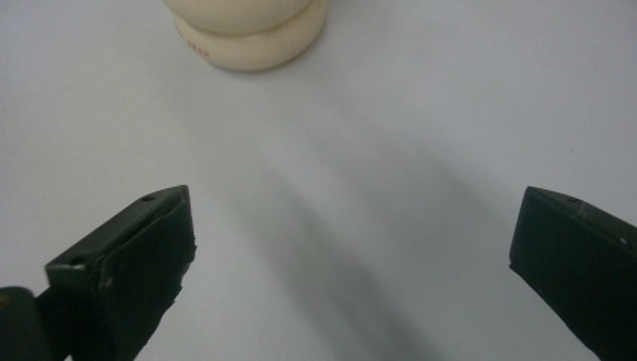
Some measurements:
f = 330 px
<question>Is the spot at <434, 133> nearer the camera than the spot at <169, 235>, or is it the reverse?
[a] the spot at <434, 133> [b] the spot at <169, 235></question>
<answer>b</answer>
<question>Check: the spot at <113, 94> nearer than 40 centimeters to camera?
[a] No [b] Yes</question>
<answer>b</answer>
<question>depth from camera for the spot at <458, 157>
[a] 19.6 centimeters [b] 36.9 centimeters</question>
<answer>a</answer>
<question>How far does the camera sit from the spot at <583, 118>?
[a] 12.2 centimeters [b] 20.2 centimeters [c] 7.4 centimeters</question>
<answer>b</answer>
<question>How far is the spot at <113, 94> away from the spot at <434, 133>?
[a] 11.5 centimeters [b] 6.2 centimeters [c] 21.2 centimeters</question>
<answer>c</answer>
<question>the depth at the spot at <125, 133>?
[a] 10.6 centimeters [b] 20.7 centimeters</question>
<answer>b</answer>
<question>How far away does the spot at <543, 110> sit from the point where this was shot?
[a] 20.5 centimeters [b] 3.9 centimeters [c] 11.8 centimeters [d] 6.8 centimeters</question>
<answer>a</answer>
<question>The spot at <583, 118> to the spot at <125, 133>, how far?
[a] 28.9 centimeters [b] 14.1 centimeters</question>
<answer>a</answer>
